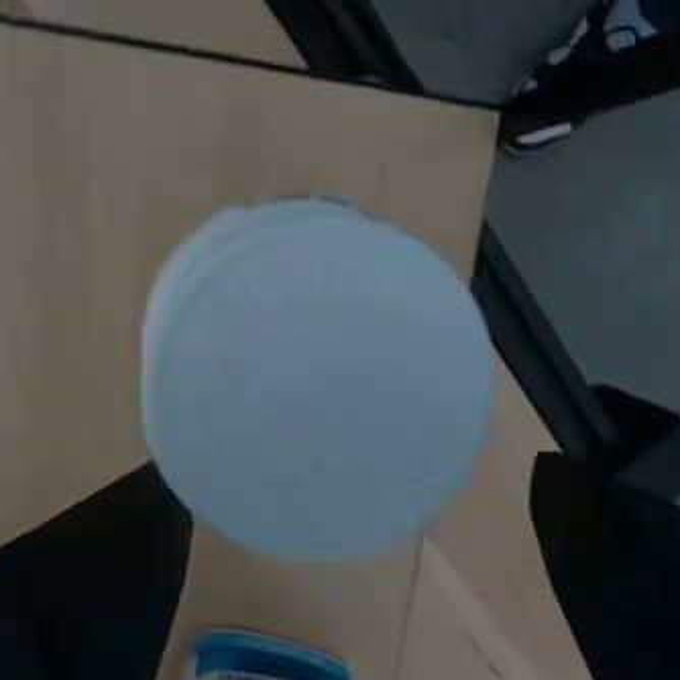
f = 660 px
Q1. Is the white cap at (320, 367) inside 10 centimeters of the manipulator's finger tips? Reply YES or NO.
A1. YES

